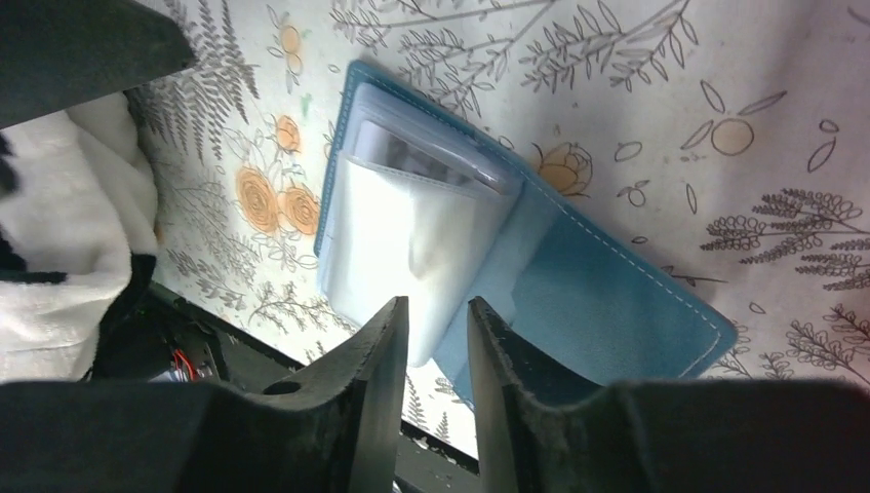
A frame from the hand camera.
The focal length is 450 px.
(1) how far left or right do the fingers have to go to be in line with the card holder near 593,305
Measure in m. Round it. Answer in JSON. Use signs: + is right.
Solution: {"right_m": 0.05}
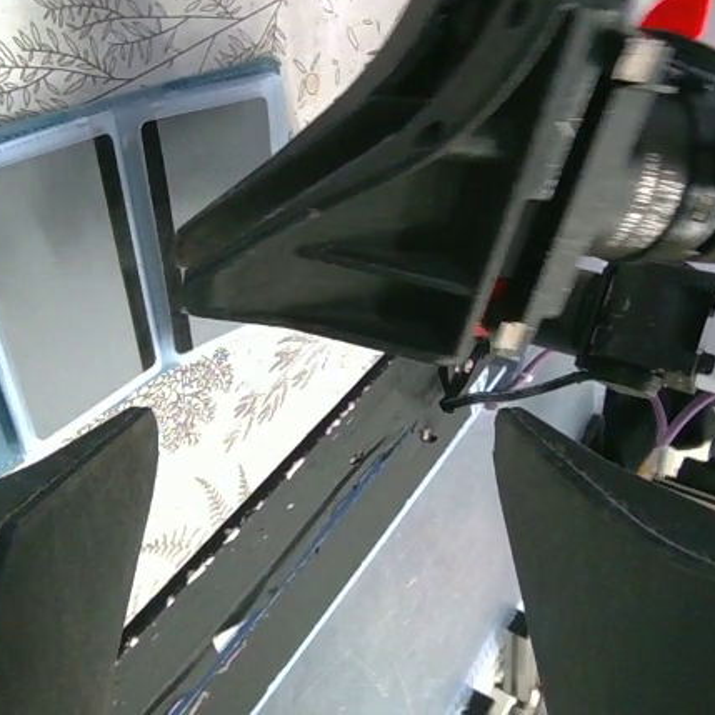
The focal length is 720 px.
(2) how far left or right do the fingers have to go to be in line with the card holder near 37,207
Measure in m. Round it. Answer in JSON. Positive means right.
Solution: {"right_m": -0.09}
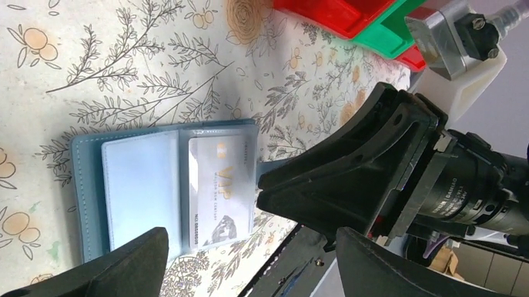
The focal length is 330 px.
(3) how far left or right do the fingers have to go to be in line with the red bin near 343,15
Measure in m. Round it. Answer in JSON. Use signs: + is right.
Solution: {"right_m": 0.08}
